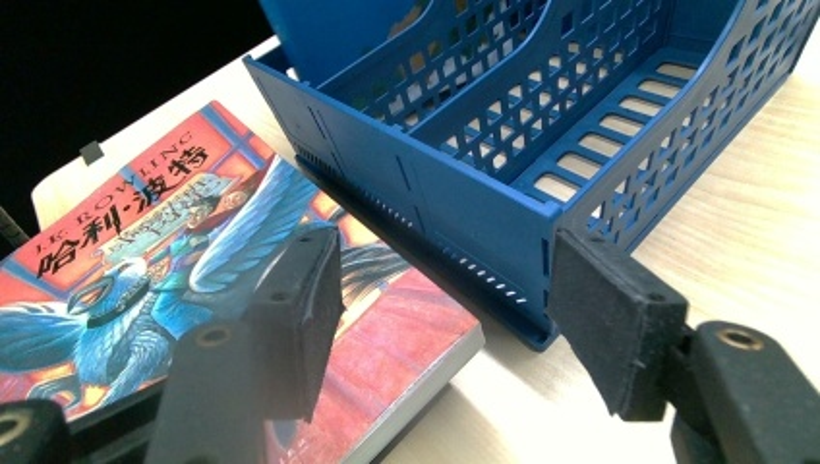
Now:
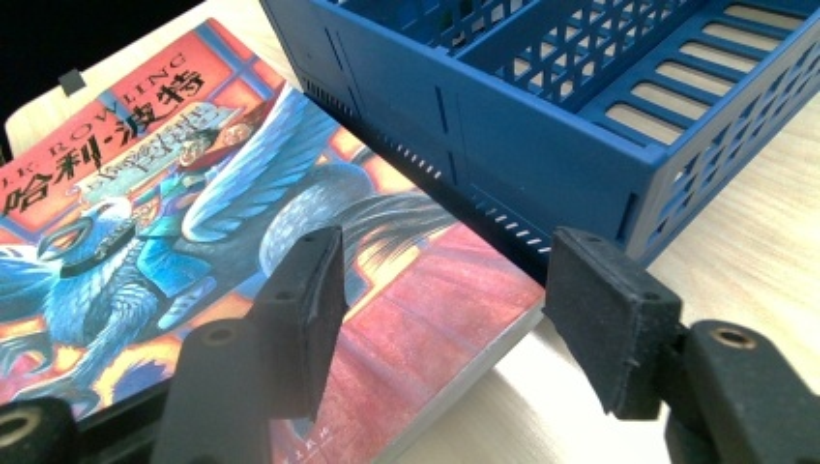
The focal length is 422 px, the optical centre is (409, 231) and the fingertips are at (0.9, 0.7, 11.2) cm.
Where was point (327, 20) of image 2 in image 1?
[309, 100]
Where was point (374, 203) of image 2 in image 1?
[346, 254]
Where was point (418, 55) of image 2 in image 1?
[379, 131]
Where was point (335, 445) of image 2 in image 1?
[310, 452]
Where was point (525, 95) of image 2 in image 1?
[457, 165]
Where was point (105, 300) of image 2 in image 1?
[124, 345]
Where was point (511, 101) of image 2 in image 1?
[448, 170]
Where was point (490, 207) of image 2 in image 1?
[453, 251]
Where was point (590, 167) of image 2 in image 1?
[511, 218]
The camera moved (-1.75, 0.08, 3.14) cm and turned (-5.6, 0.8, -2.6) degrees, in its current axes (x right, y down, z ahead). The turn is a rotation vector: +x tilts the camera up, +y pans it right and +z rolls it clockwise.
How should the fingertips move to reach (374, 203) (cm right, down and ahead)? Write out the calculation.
Match in image 1: (346, 254)
Lens distortion: small
With the camera's turn undone = (346, 254) rotated by (5.6, -0.8, 2.6) degrees = (340, 210)
Parallax in x = 340 − 374 = -34 px
Pixels from centre = 340 − 409 = -69 px
Depth = (focal length × move right − pixels from centre × move ahead) ÷ parallax = (422 × (-1.75) − (-69) × 3.14) ÷ (-34) = (-738.5 − (-216.66)) ÷ (-34) = -521.84 ÷ (-34) = 15.3 cm
Right of the camera = (x − centre x) × depth ÷ focal length = (374 − 409) × 15.3 ÷ 422 = -1.3 cm
Down from the camera = (y − centre y) × depth ÷ focal length = (203 − 231) × 15.3 ÷ 422 = -1.0 cm
From the fingertips = (right, down, depth) − fingertips = (-1.3, -1.0, 15.3) − (0.9, 0.7, 11.2) = (-2.2, -1.7, 4.1) cm
Between the fingers? no
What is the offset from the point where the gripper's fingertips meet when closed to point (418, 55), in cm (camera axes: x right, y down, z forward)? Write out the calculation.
Match in image 1: (379, 131)
Lens distortion: small
With the camera's turn undone = (379, 131) rotated by (5.6, -0.8, 2.6) degrees = (378, 85)
Parallax in x = 378 − 418 = -40 px
Pixels from centre = 378 − 409 = -31 px
Depth = (focal length × move right − pixels from centre × move ahead) ÷ parallax = (422 × (-1.75) − (-31) × 3.14) ÷ (-40) = (-738.5 − (-97.34)) ÷ (-40) = -641.16 ÷ (-40) = 16.0 cm
Right of the camera = (x − centre x) × depth ÷ focal length = (418 − 409) × 16.0 ÷ 422 = 0.3 cm
Down from the camera = (y − centre y) × depth ÷ focal length = (55 − 231) × 16.0 ÷ 422 = -6.7 cm
From the fingertips = (right, down, depth) − fingertips = (0.3, -6.7, 16.0) − (0.9, 0.7, 11.2) = (-0.6, -7.4, 4.8) cm
Between the fingers? no
